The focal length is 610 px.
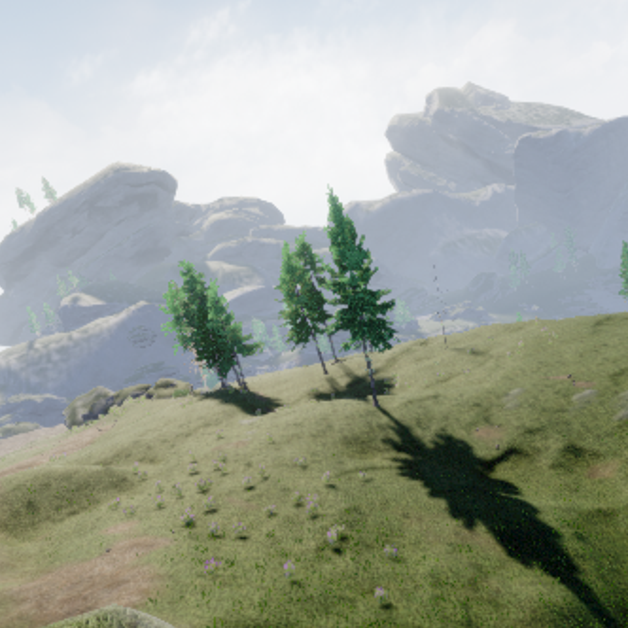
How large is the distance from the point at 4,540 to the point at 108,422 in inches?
1344

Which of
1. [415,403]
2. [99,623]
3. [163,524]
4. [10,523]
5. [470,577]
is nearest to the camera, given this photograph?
[99,623]

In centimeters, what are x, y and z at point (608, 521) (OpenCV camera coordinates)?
(1337, 948, 2585)

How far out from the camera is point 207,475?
3569 cm

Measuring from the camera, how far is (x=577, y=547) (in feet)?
80.2

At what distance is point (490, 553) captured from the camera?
2478 cm

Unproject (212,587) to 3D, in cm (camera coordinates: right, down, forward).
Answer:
(-352, 987, 2181)

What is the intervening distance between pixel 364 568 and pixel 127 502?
15979 millimetres

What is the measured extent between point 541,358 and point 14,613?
36548 mm

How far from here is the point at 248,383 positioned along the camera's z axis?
66306mm

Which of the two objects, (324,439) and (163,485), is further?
(324,439)

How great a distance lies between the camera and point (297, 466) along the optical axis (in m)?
34.7

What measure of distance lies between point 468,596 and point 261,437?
20617 mm

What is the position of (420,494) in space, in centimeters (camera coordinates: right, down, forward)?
(560, 944, 3048)

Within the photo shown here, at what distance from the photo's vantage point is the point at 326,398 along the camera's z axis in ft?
173

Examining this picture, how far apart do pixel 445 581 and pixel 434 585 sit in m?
1.28

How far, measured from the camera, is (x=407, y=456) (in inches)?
1394

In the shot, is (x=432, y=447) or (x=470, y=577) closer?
(x=470, y=577)

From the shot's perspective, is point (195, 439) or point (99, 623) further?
point (195, 439)

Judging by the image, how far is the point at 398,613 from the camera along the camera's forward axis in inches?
828

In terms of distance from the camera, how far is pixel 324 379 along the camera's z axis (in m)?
58.6

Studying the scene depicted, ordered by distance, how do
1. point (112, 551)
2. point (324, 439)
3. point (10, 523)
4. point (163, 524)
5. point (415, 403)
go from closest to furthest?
point (112, 551) → point (163, 524) → point (10, 523) → point (324, 439) → point (415, 403)

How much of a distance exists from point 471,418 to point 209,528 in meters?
18.4
